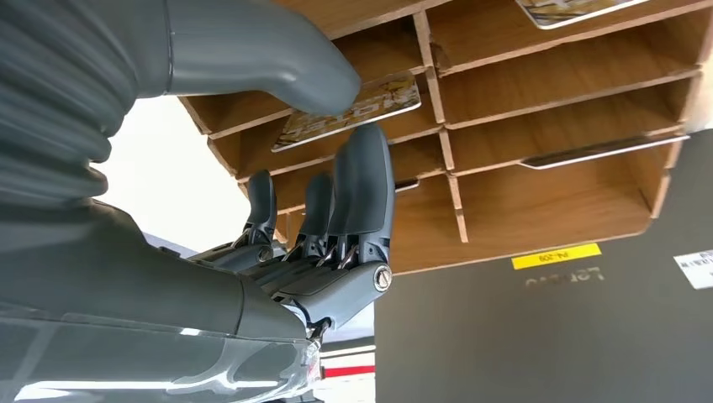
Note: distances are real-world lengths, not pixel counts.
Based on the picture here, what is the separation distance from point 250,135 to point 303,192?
0.041m

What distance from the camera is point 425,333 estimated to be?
0.337 m

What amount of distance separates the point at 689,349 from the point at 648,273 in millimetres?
61

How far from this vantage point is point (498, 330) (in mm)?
312

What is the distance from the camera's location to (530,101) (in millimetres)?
156

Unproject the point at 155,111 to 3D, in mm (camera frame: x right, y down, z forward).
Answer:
(-154, -73, 277)

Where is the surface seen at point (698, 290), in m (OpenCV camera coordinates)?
(0.260, 0.064, 0.272)

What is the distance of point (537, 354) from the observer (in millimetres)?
289

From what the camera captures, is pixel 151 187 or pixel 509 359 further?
pixel 151 187

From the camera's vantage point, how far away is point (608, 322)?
282 millimetres

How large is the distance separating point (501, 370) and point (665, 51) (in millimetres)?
245

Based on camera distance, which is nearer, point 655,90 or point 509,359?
point 655,90

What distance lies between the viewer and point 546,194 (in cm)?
21.2

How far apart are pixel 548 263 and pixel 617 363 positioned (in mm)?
93

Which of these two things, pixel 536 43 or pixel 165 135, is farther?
pixel 165 135

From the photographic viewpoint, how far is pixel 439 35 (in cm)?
15.7

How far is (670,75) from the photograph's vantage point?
5.65 inches
